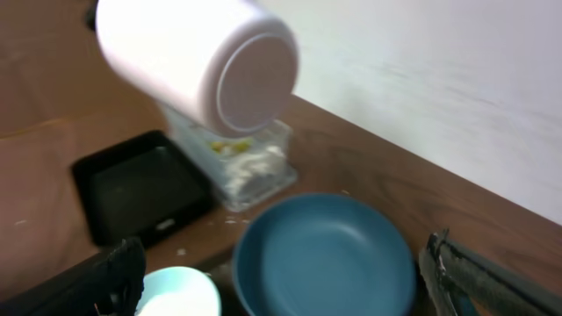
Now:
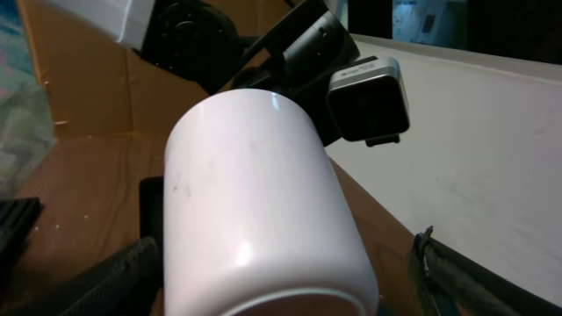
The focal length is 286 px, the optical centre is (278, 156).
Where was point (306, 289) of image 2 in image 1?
moved
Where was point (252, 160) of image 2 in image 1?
moved
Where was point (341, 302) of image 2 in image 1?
moved
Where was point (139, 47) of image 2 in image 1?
moved
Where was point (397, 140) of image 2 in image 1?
moved
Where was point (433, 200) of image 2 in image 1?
[373, 87]
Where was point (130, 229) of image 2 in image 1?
[76, 215]
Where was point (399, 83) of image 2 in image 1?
moved
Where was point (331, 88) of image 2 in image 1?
moved
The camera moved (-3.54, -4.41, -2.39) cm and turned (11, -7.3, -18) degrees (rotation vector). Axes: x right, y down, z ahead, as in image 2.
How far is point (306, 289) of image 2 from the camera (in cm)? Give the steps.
Same point in image 1: it moved, so can't triangulate
Estimated depth: about 6.9 cm
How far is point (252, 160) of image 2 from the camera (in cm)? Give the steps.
Same point in image 1: it moved, so can't triangulate
Estimated depth: about 9.4 cm
